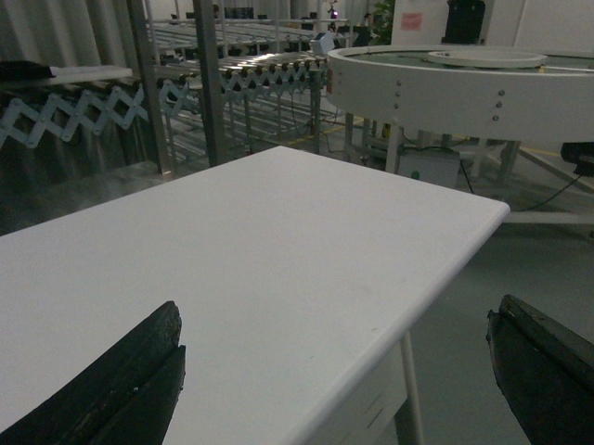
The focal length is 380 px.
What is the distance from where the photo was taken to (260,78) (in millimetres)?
2024

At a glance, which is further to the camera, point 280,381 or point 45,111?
point 45,111

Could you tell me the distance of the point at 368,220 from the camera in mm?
551

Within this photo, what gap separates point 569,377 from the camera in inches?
3.00

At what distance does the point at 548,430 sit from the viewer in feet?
0.271

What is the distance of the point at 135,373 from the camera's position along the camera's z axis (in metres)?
0.076

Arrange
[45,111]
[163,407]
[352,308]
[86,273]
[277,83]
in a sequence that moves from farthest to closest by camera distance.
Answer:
[277,83]
[45,111]
[86,273]
[352,308]
[163,407]

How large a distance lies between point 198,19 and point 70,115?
650mm

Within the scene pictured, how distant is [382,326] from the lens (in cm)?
35.6

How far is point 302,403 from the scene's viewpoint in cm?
28.6

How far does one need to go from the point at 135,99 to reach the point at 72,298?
130.2cm

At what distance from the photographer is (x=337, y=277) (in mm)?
426

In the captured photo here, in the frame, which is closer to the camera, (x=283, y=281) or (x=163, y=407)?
(x=163, y=407)

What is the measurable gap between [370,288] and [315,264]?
0.252ft

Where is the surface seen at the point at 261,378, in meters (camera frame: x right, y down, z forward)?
(-0.037, 0.121, 0.306)

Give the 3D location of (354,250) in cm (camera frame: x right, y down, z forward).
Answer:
(6.0, 2.5, 47.8)

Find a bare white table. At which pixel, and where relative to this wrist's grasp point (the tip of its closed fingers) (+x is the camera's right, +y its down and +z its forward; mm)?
(270,251), offset (-55, 3, 379)

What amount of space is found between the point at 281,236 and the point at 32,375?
30.4 cm
